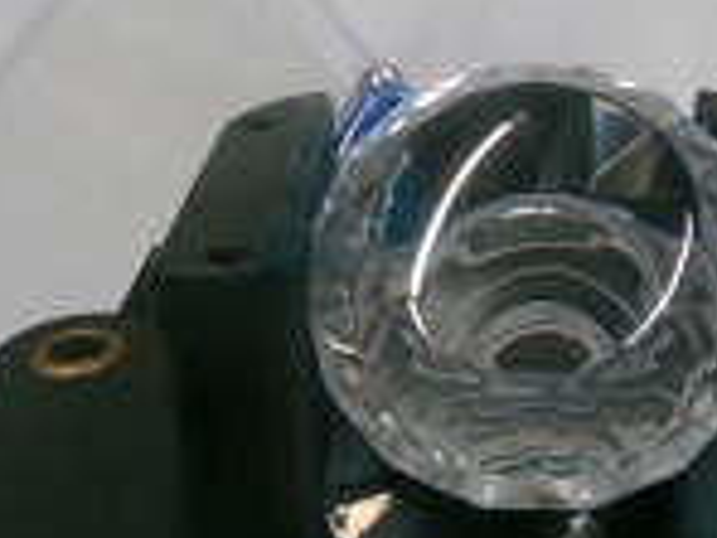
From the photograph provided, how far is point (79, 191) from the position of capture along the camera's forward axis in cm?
18.5

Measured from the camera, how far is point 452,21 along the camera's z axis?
188 millimetres

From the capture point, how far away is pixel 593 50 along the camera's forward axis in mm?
181

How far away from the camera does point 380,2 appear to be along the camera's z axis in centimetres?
19.3

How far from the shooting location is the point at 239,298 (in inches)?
3.11

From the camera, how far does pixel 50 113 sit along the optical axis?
193 mm

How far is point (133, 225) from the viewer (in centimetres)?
18.0

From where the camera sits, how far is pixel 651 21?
7.15 inches
